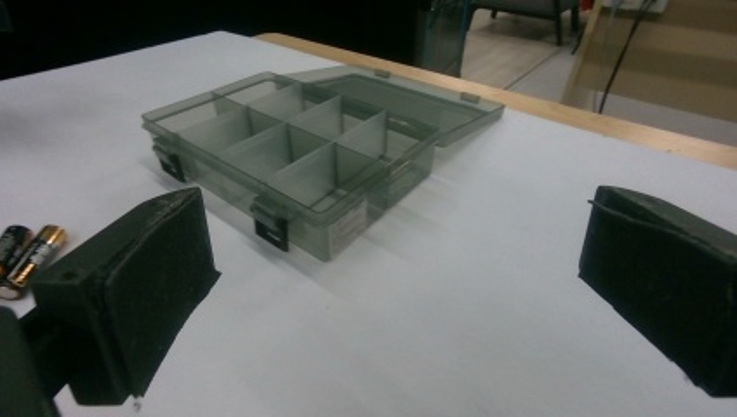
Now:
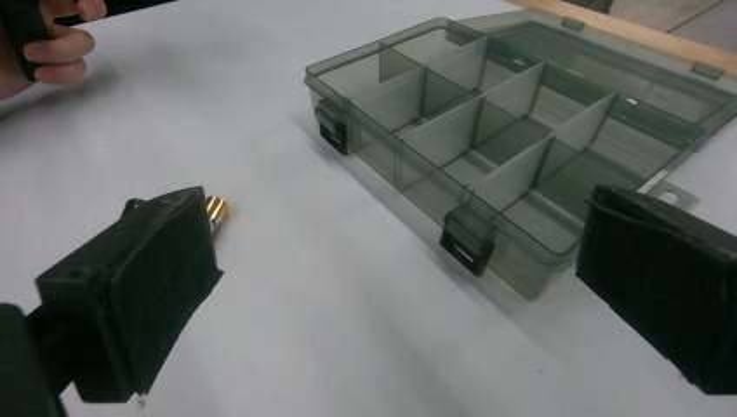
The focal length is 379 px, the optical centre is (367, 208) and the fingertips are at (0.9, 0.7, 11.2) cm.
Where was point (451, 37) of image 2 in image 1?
[278, 87]
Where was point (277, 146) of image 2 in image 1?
[122, 183]
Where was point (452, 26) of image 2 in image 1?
[278, 79]
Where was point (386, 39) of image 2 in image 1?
[220, 89]
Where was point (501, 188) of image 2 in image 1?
[301, 184]
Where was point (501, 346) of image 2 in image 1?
[300, 297]
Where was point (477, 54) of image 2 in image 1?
[294, 96]
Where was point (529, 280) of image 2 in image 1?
[319, 245]
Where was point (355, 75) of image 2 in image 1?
[192, 119]
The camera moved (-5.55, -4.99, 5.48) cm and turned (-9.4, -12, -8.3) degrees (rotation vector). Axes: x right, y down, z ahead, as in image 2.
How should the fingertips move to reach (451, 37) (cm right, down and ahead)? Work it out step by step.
Same point in image 1: (278, 87)
Lens distortion: small
Corrected for the turn = (278, 87) rotated by (9.4, 12, 8.3) degrees = (379, 11)
Disparity in x = 379 - 451 = -72 px
Pixels from centre = 379 - 367 = 12 px
Depth = (focal length * move right - pixels from centre * move ahead) / disparity = (379 * (-5.55) - 12 * 5.48) / (-72) = (-2103.45 - 65.76) / (-72) = -2169.21 / (-72) = 30.1 cm
Right of the camera = (x - centre x) * depth / focal length = (451 - 367) * 30.1 / 379 = 6.7 cm
Down from the camera = (y - centre y) * depth / focal length = (37 - 208) * 30.1 / 379 = -13.6 cm
From the fingertips = (right, down, depth) - fingertips = (6.7, -13.6, 30.1) - (0.9, 0.7, 11.2) = (5.8, -14.3, 18.9) cm
Would closing now pinch that exact spot? no
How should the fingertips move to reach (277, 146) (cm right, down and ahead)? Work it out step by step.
Same point in image 1: (122, 183)
Lens distortion: small
Corrected for the turn = (122, 183) rotated by (9.4, 12, 8.3) degrees = (227, 98)
Disparity in x = 227 - 277 = -50 px
Pixels from centre = 227 - 367 = -140 px
Depth = (focal length * move right - pixels from centre * move ahead) / disparity = (379 * (-5.55) - (-140) * 5.48) / (-50) = (-2103.45 - (-767.2)) / (-50) = -1336.25 / (-50) = 26.7 cm
Right of the camera = (x - centre x) * depth / focal length = (277 - 367) * 26.7 / 379 = -6.3 cm
Down from the camera = (y - centre y) * depth / focal length = (146 - 208) * 26.7 / 379 = -4.4 cm
From the fingertips = (right, down, depth) - fingertips = (-6.3, -4.4, 26.7) - (0.9, 0.7, 11.2) = (-7.2, -5.1, 15.5) cm
Would closing now pinch that exact spot? no
